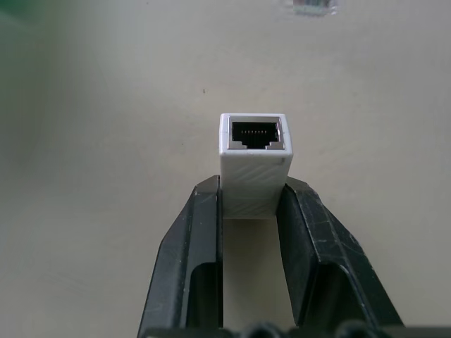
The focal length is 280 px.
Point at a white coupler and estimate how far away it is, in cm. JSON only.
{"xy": [254, 158], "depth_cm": 7.7}
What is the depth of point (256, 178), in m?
0.08
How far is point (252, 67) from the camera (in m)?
0.13
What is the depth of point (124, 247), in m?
0.10
